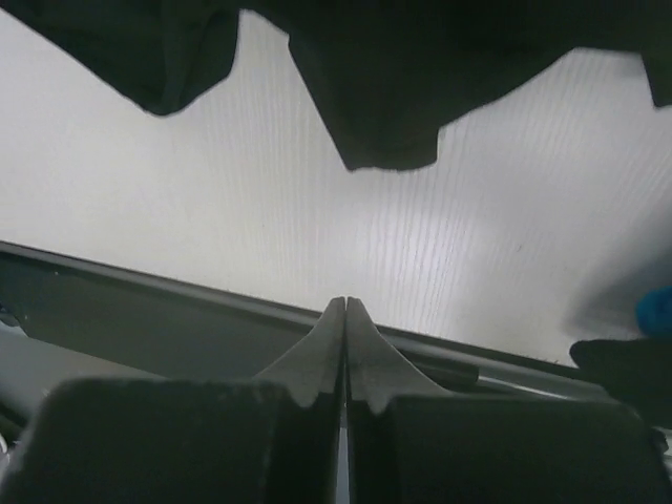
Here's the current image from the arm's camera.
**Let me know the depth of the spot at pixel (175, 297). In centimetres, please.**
33.0 centimeters

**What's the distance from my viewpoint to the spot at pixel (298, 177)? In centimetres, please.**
23.1 centimeters

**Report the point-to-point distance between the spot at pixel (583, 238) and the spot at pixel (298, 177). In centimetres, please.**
15.5 centimeters

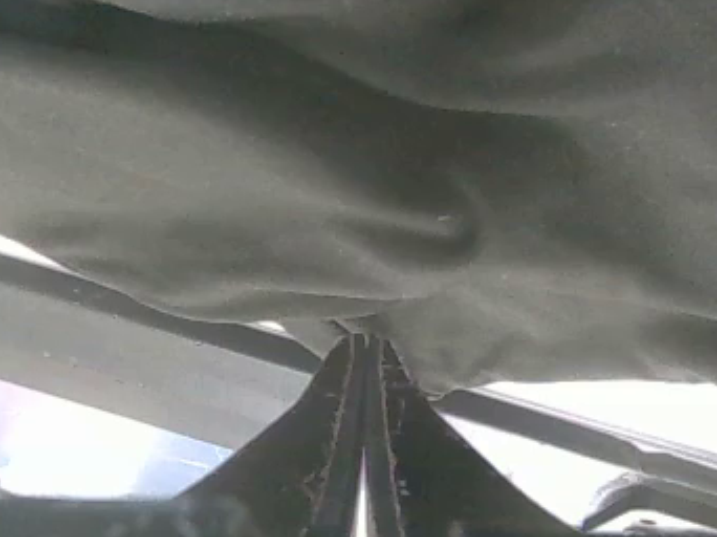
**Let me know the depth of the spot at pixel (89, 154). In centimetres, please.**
16.8 centimeters

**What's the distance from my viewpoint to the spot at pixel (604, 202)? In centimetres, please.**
14.8 centimeters

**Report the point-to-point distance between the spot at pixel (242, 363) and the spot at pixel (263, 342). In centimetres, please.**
1.7 centimeters

